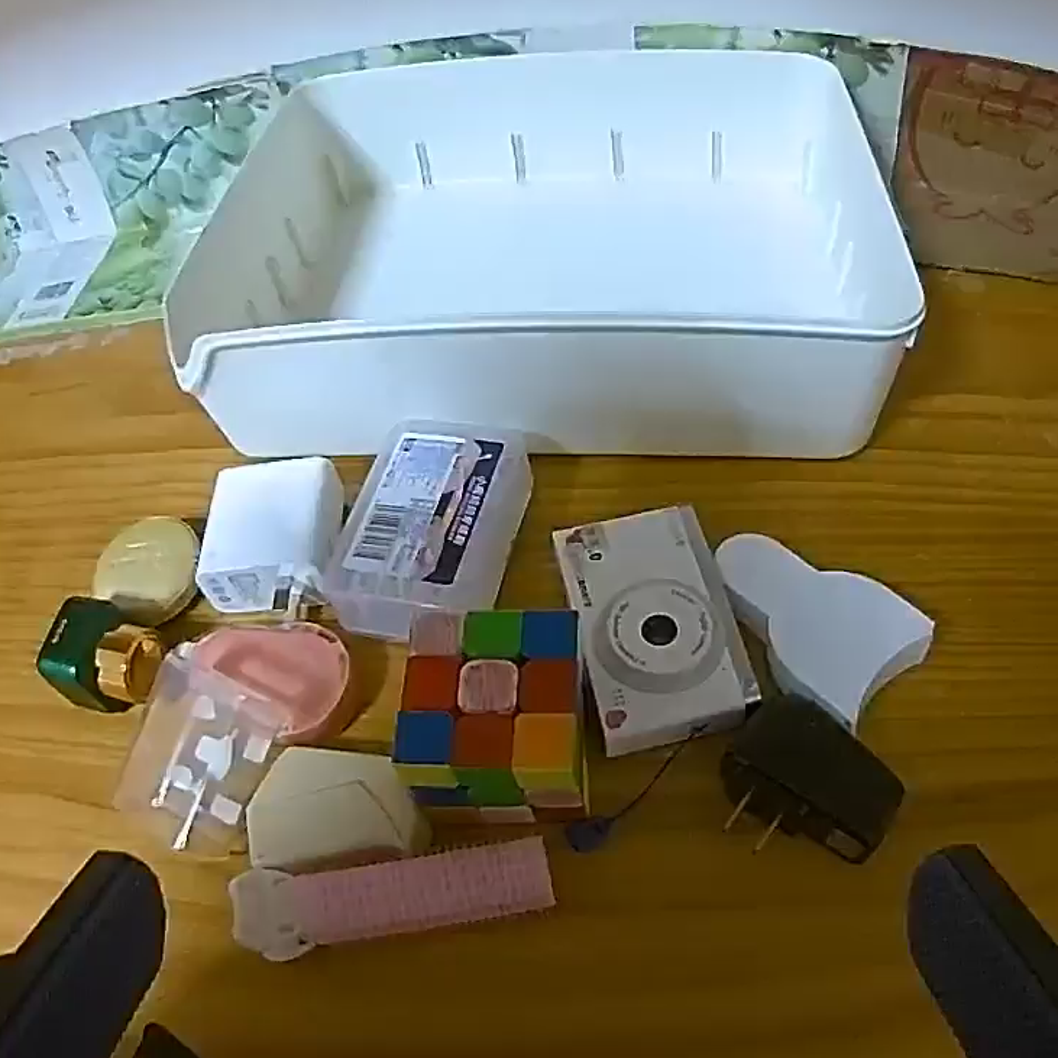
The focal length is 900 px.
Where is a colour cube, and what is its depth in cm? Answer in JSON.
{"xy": [489, 715], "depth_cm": 26.4}
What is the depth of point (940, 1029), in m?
0.244
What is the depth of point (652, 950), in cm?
27.2
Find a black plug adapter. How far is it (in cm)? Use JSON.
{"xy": [795, 767], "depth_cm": 27.6}
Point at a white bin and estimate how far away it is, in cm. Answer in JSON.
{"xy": [594, 252], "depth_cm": 46.1}
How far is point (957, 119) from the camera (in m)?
0.432
